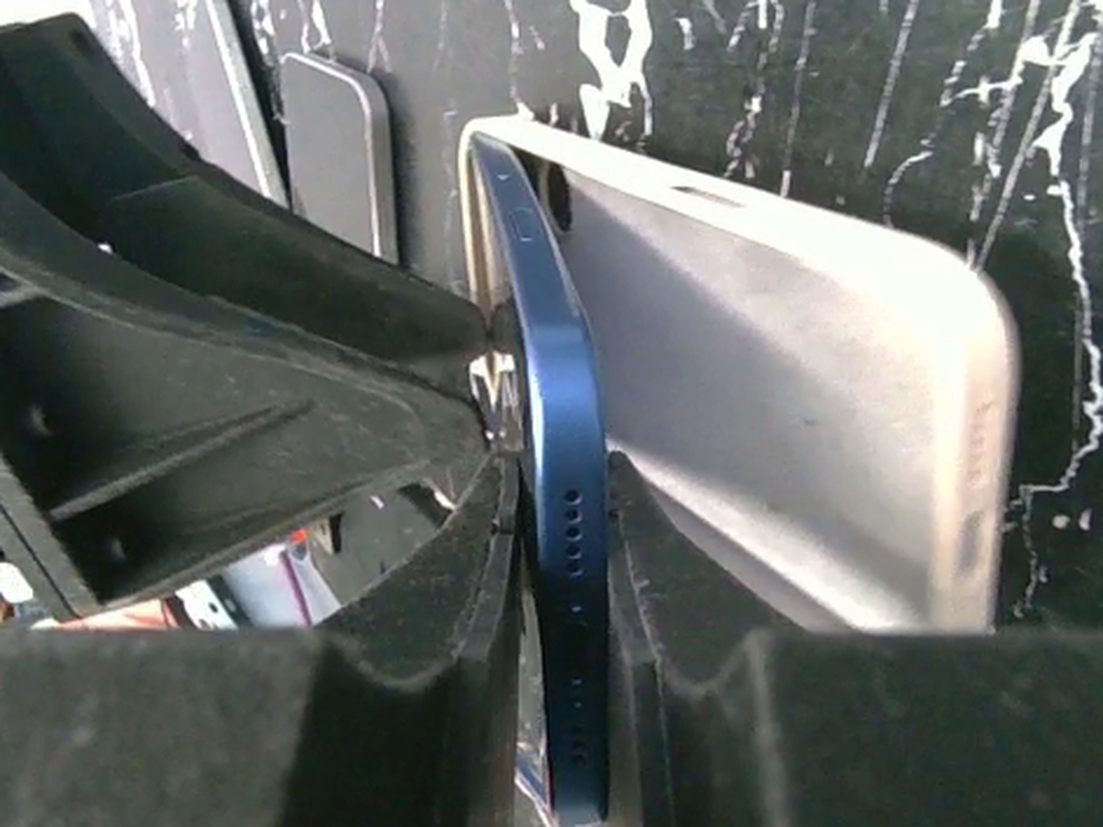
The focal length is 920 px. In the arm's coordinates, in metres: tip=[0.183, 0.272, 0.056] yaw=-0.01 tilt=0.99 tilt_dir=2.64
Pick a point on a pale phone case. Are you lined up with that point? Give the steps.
Pale phone case: pixel (807, 417)
Where the gripper would land if lowered vertically: (745, 403)
Offset right in the picture ≈ 0.015 m
Offset up in the picture ≈ 0.004 m
Picture right, in the arm's axes = (cos(yaw), sin(yaw)) = (cos(-0.01), sin(-0.01)) = (1.000, -0.010)
Picture up, in the arm's axes = (-sin(yaw), cos(yaw)) = (0.010, 1.000)
Move = offset right × picture right + offset up × picture up = 0.015 × (1.000, -0.010) + 0.004 × (0.010, 1.000) = (0.015, 0.004) m
New position = tip + move = (0.183, 0.272) + (0.015, 0.004) = (0.198, 0.276) m
Length of the move = √(0.015² + 0.004²) = 0.016 m
Lined up (within 0.02 m)? 0.016 < 0.02, so yes
